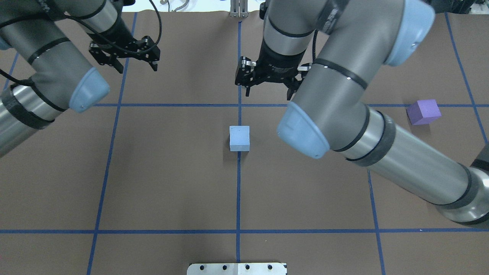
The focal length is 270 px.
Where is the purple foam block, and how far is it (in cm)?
(422, 111), 83.3 cm
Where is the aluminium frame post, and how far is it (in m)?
(238, 8), 0.992 m
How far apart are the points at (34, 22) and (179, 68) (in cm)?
54.4
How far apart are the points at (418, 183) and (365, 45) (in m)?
0.221
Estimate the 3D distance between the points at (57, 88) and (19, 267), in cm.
58.5
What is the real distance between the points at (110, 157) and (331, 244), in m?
0.704
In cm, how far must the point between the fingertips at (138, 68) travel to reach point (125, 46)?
12.4
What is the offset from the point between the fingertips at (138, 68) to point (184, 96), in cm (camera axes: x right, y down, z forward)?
7.0, 4.0, 21.4
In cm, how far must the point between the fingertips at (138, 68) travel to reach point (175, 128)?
23.5
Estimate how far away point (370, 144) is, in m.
0.346
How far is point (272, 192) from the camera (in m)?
0.795
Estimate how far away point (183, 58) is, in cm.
96.6
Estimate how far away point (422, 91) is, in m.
0.929
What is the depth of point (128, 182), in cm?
80.0
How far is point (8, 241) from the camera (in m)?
0.735
